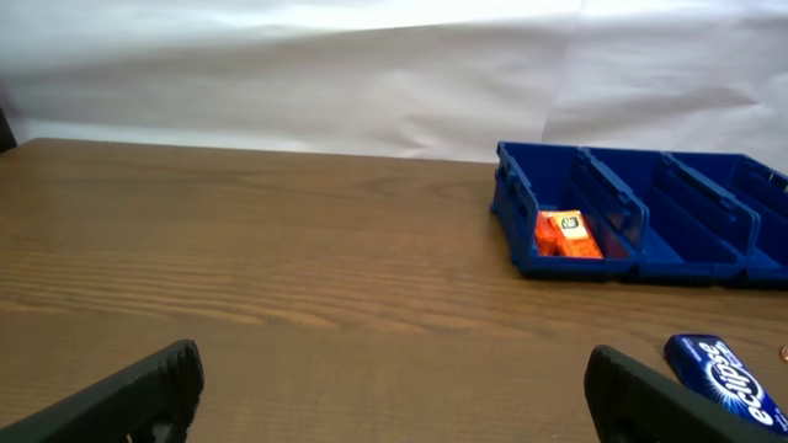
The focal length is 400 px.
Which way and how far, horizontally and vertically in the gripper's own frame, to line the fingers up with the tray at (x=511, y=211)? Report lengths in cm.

11.0 to the right; 10.0 down

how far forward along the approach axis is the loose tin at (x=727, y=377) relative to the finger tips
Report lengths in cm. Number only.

13.7

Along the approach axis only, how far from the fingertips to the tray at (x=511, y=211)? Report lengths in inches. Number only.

12.3

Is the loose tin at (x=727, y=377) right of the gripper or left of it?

right

